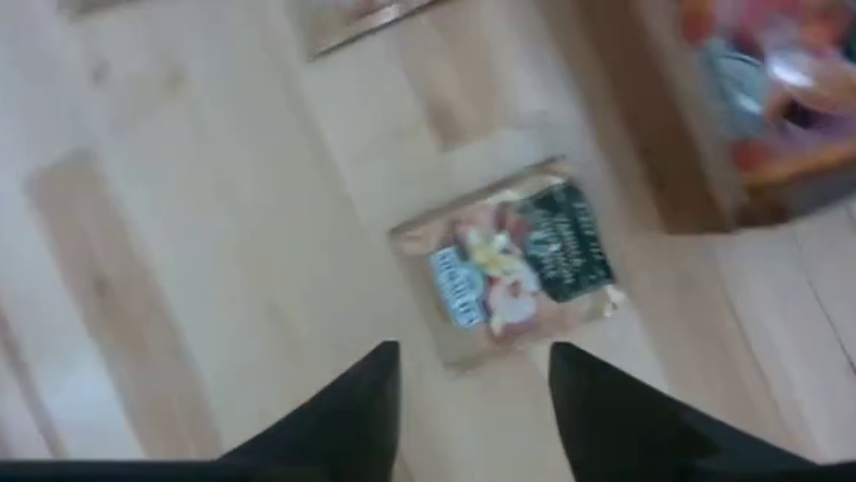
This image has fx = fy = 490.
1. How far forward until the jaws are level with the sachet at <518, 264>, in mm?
85
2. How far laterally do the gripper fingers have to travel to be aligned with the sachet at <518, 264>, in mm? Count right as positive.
24
